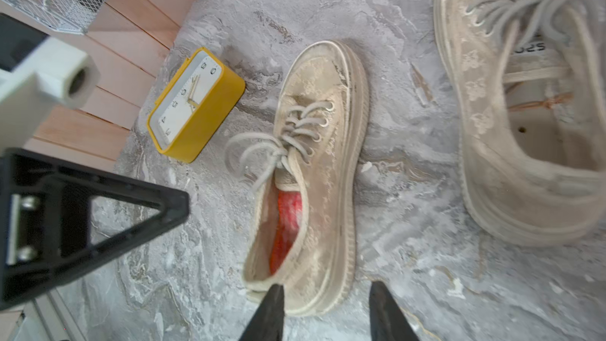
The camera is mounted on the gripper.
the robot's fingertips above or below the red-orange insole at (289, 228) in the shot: below
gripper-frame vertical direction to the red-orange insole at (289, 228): down
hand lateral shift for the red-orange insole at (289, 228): 3.4 cm to the left
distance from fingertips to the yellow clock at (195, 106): 35.1 cm
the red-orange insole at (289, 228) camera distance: 21.2 cm
